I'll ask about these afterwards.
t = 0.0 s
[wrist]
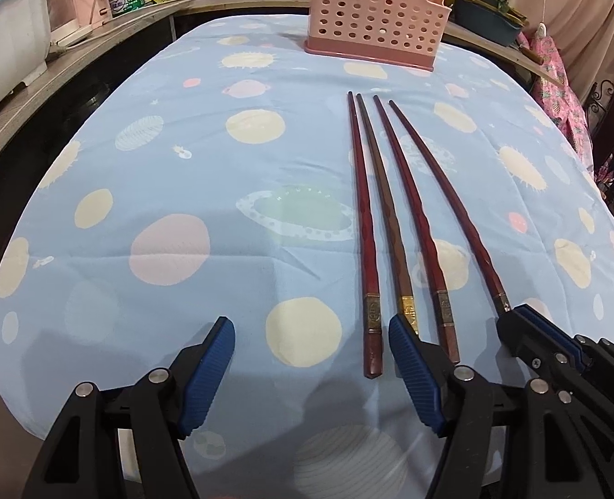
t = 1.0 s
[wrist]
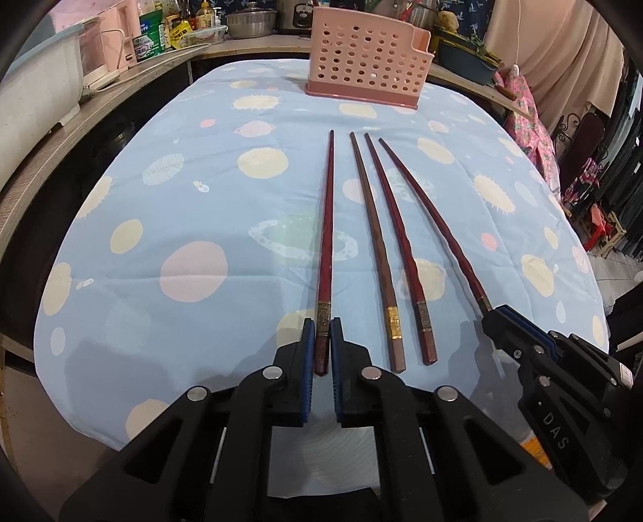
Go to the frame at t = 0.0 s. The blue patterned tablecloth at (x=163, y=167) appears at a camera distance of 6.7 in.
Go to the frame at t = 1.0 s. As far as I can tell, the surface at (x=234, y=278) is 5.7 in from the camera.
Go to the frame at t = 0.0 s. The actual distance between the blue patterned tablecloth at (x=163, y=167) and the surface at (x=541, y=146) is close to 16.4 in.
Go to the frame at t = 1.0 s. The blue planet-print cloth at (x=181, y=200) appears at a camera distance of 6.8 in.
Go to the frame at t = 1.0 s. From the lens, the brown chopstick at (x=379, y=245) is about 6.7 in away.
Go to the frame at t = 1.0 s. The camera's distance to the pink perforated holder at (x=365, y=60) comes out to 10.2 in.
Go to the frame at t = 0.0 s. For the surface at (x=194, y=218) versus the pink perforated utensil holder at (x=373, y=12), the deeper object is the pink perforated utensil holder at (x=373, y=12).
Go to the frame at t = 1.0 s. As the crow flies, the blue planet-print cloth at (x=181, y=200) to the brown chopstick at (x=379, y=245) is 6.3 in.
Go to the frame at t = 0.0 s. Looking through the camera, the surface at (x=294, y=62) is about 10.6 in away.
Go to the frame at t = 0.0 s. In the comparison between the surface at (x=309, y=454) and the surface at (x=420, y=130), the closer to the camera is the surface at (x=309, y=454).
